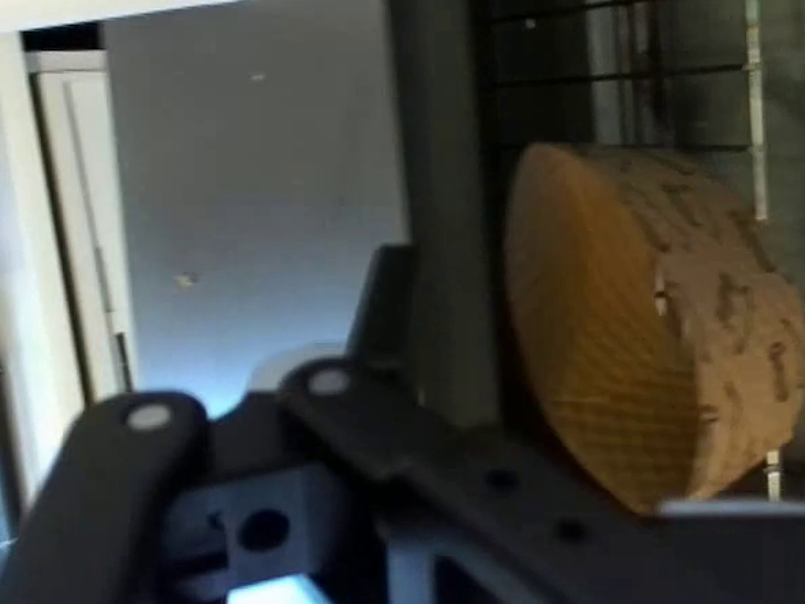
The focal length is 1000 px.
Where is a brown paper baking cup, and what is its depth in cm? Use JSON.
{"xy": [655, 299], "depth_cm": 25.1}
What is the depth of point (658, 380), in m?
0.254
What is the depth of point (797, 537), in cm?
9.2
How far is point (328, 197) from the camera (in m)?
0.235
